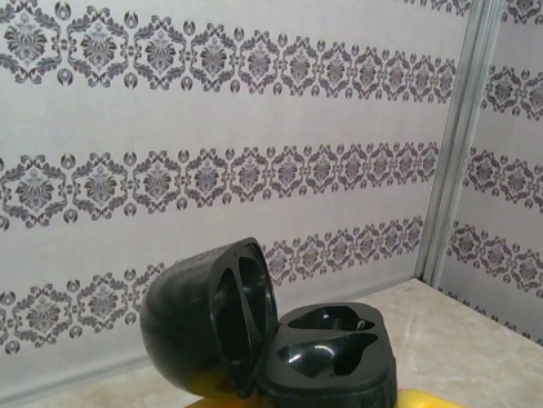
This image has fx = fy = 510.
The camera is 0.371 meters above the table.
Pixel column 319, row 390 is 0.330 meters above the table.
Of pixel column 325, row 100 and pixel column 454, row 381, pixel column 325, row 100 is higher.
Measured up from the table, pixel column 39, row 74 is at 0.310 meters.
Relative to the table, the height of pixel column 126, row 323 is 0.037 meters.
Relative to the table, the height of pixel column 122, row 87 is 0.302 meters.
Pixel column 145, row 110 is 0.281 meters above the table.
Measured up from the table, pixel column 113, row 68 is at 0.320 meters.
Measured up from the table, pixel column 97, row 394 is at 0.000 meters.
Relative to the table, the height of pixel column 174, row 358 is 0.329 meters.
